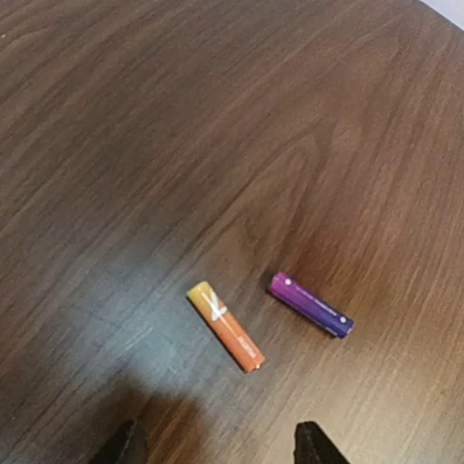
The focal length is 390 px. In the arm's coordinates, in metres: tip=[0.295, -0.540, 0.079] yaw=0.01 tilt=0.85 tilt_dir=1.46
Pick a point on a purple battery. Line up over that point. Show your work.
Purple battery: pixel (282, 288)
Going straight down, the gripper lands at: (197, 425)
Gap right in the image ≈ 0.036 m
Gap up in the image ≈ 0.061 m
Image right, in the arm's axes = (cos(yaw), sin(yaw)) = (cos(0.01), sin(0.01)) = (1.000, 0.010)
Image up, in the arm's axes = (-sin(yaw), cos(yaw)) = (-0.010, 1.000)
Move = gap right × image right + gap up × image up = 0.036 × (1.000, 0.010) + 0.061 × (-0.010, 1.000) = (0.035, 0.061) m
New position = tip + move = (0.295, -0.540) + (0.035, 0.061) = (0.330, -0.479) m
Length of the move = √(0.035² + 0.061²) = 0.070 m
Lined up already (within 0.02 m)? 0.070 ≥ 0.02, so no
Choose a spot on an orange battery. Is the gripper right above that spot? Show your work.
Orange battery: pixel (201, 295)
Going straight down, the gripper lands at: (197, 425)
Gap right in the image ≈ 0.000 m
Gap up in the image ≈ 0.056 m
Image right, in the arm's axes = (cos(yaw), sin(yaw)) = (cos(0.01), sin(0.01)) = (1.000, 0.010)
Image up, in the arm's axes = (-sin(yaw), cos(yaw)) = (-0.010, 1.000)
Move = gap right × image right + gap up × image up = 0.000 × (1.000, 0.010) + 0.056 × (-0.010, 1.000) = (-0.001, 0.056) m
New position = tip + move = (0.295, -0.540) + (-0.001, 0.056) = (0.294, -0.484) m
Length of the move = √((-0.001)² + 0.056²) = 0.056 m
Lined up (within 0.02 m)? 0.056 ≥ 0.02, so no
